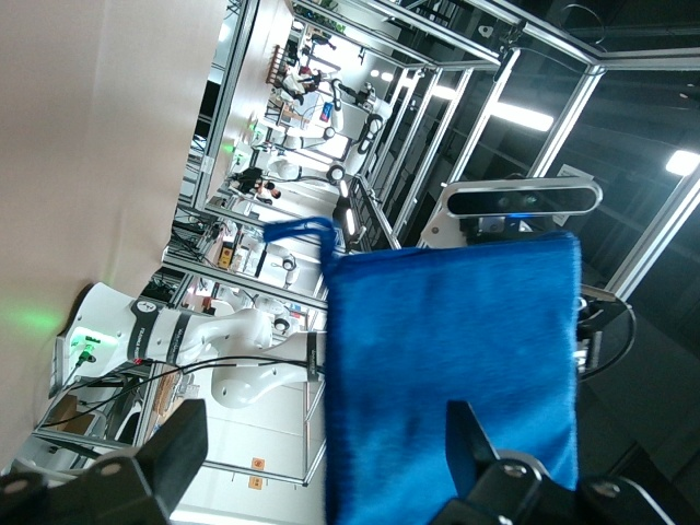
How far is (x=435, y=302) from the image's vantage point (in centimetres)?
18.8

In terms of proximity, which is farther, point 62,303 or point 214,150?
point 214,150

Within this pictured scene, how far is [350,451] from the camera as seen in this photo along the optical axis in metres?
0.181

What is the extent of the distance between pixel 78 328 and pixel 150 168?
1.393 feet

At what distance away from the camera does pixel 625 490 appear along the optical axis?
0.318 feet

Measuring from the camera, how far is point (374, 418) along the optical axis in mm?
182

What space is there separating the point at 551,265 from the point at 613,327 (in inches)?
11.26

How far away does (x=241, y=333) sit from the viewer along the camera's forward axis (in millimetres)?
930

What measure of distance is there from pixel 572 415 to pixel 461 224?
20.5cm

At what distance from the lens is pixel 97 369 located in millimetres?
858

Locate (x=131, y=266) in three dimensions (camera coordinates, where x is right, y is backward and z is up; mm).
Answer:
(-596, -1134, 2)

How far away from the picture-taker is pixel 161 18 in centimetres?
80.1

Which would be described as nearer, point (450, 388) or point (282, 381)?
point (450, 388)

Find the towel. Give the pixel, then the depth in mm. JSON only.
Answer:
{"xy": [459, 373], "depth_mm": 187}

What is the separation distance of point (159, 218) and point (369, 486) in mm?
1272

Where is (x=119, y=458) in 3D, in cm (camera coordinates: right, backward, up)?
(-6.2, -11.1, -5.1)

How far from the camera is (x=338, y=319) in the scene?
18.4cm

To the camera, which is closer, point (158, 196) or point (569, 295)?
point (569, 295)
